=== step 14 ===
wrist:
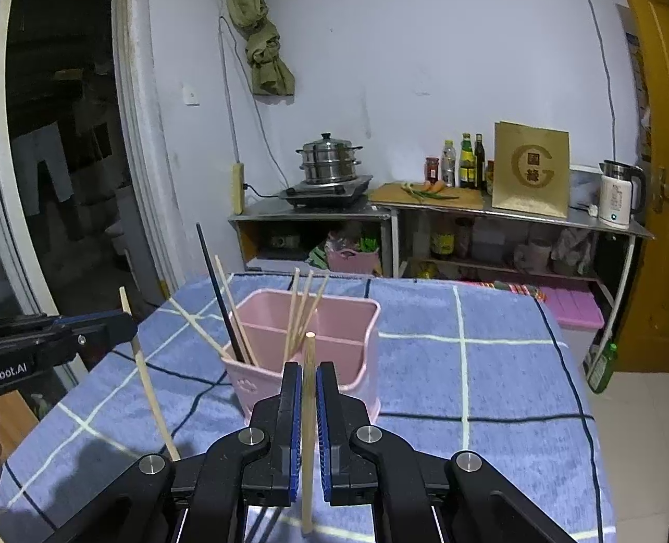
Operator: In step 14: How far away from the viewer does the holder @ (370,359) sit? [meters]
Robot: 0.288 m
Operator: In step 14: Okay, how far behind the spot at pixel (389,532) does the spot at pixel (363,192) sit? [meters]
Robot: 1.428 m
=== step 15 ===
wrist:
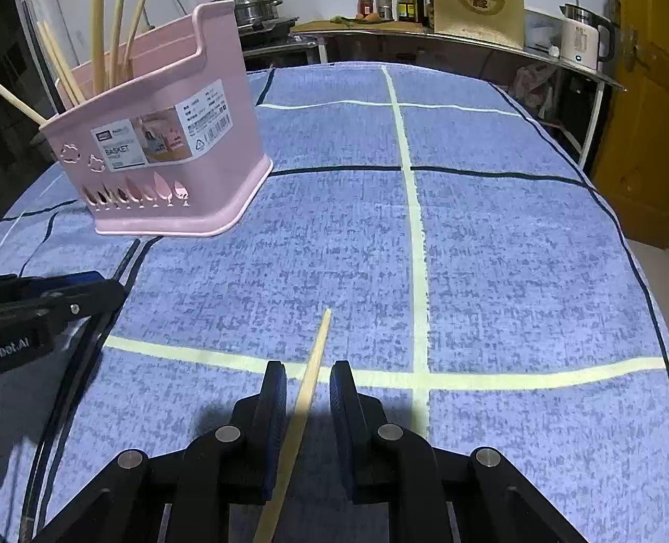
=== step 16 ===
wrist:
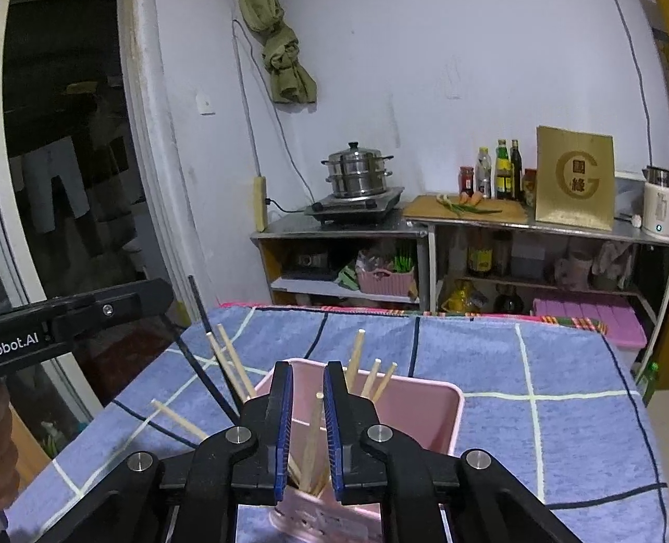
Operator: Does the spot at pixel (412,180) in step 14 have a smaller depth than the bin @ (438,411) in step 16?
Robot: no
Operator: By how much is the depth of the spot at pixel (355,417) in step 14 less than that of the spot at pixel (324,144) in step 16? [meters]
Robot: 1.493 m
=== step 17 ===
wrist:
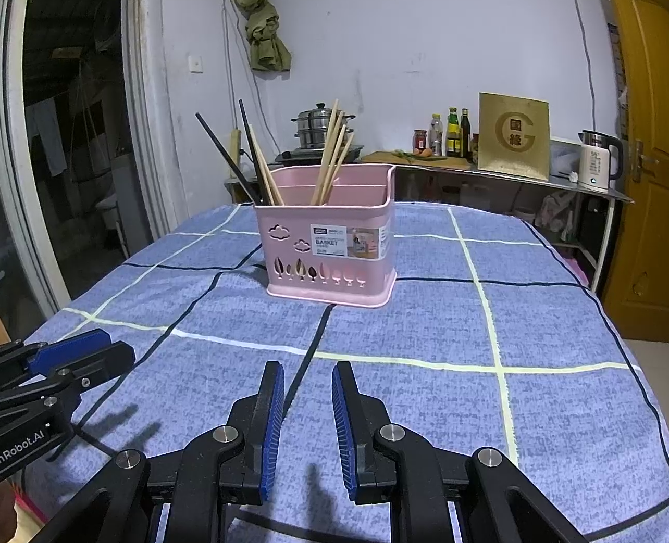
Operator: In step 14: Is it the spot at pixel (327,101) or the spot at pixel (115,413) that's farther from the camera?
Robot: the spot at pixel (327,101)
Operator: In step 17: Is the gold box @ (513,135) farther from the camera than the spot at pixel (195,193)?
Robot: no
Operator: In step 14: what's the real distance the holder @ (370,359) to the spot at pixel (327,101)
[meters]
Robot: 1.576 m
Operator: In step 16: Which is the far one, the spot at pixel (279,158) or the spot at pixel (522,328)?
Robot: the spot at pixel (279,158)
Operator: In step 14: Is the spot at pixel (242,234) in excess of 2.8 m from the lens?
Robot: no
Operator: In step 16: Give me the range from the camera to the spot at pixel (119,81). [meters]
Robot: 1.563 m
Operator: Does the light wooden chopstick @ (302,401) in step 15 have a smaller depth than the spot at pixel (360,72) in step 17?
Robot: yes
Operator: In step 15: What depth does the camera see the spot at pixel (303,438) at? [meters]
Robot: 0.109 m
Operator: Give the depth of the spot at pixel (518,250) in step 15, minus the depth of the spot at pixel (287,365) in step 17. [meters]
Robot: -0.105 m
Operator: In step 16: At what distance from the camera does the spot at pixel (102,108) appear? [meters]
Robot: 2.052 m
